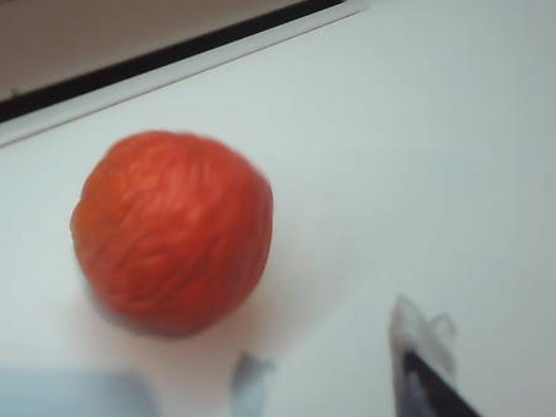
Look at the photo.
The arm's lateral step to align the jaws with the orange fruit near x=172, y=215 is 0.009 m to the left.
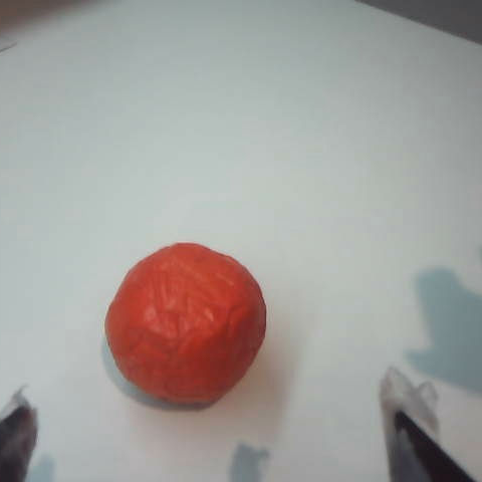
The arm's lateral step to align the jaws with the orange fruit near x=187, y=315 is 0.017 m to the left.
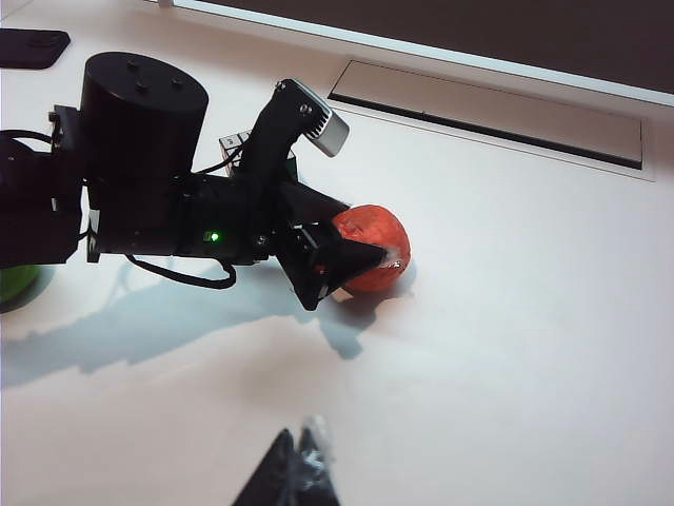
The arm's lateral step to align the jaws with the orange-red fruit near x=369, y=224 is 0.024 m to the right.
